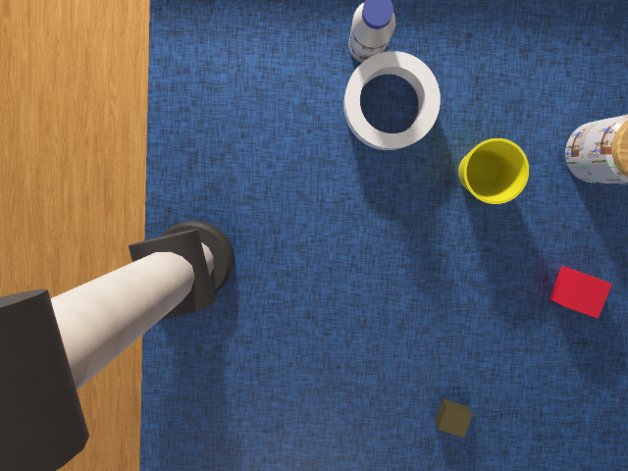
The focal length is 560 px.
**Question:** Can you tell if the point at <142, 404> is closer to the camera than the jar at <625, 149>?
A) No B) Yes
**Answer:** A

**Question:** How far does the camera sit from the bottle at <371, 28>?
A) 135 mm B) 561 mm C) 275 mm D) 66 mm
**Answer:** B

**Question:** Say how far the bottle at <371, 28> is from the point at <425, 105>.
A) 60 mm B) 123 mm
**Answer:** B

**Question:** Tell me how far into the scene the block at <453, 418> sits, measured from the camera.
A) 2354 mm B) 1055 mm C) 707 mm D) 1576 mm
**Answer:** C

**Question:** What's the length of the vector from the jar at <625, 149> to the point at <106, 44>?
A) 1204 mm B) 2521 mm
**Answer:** A

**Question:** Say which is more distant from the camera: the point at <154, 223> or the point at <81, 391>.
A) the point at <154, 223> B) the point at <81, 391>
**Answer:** B

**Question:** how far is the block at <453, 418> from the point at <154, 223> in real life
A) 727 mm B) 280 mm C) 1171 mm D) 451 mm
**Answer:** D

